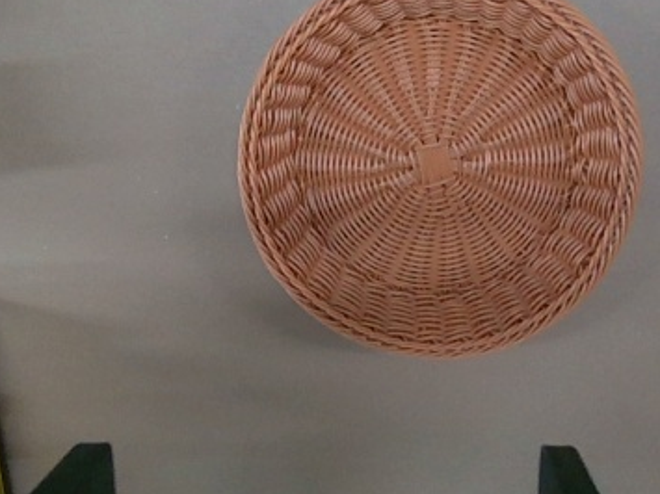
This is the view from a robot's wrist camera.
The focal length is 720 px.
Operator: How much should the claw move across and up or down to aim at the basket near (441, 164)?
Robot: Right 58 millimetres and up 32 millimetres
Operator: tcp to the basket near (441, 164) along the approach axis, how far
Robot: About 415 millimetres
